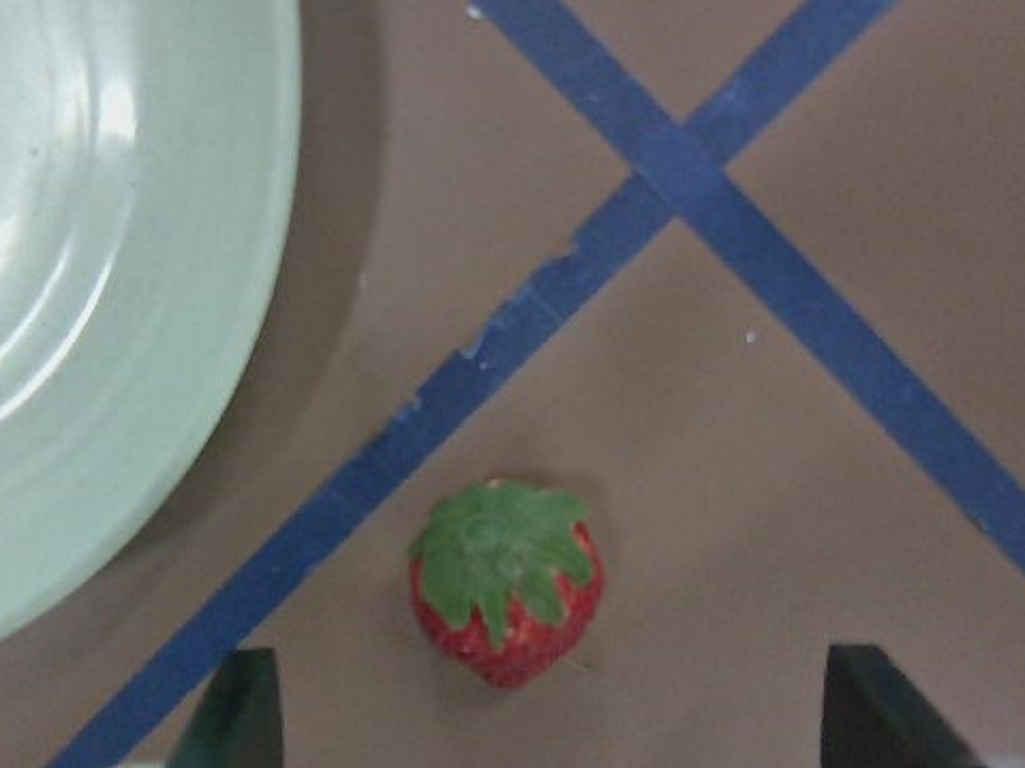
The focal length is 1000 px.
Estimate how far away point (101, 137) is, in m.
0.155
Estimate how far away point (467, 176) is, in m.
0.161
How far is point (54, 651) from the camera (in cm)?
18.5
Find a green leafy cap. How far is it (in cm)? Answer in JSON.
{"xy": [499, 540], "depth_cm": 15.1}
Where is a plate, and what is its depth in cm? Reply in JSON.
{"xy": [39, 125], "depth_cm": 15.6}
